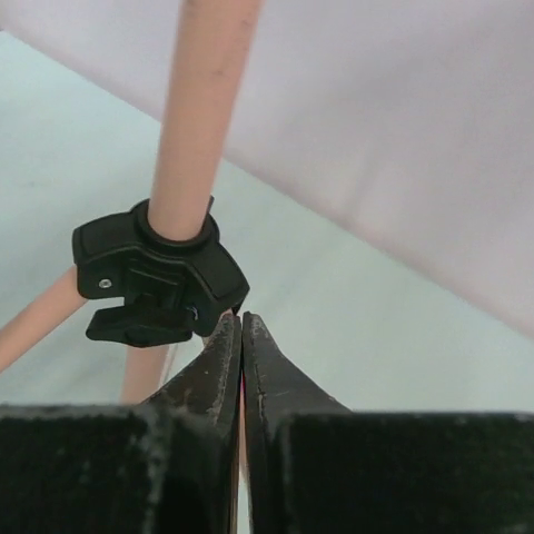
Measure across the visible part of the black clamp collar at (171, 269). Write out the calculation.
Physical size ≈ 5.4 cm
Opposite edges: (77, 287), (232, 258)
Size in the image = √((232 − 77)² + (287 − 258)²) = 158 px
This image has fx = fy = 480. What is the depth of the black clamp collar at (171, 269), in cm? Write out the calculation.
Distance from the camera = focal length × physical size / size in the image = 480 × 5.4 / 158 = 16.4 cm
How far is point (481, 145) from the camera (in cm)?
48.6
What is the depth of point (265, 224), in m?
0.59
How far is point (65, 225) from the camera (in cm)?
50.2
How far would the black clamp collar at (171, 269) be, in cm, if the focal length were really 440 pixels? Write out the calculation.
Distance from the camera = focal length × physical size / size in the image = 440 × 5.4 / 158 = 15.0 cm
